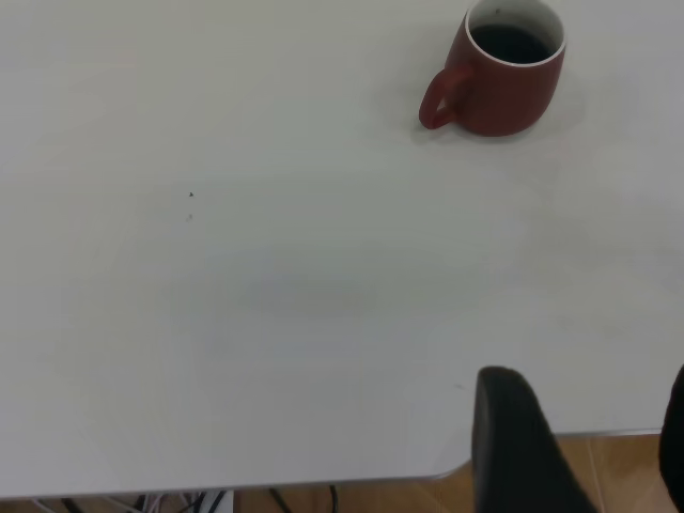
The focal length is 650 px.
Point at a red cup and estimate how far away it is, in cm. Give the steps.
Pixel: (500, 87)
Opposite edges: (451, 48), (551, 99)
Size in pixels = sqrt((551 - 451)**2 + (99 - 48)**2) = 112 px
Real size ~ 9.5 cm
Distance = focal length * real size / size in pixels = 650 * 9.5 / 112 = 55.1 cm
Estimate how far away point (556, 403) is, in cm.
48.0
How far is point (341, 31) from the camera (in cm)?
63.7
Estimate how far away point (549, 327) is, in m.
0.506
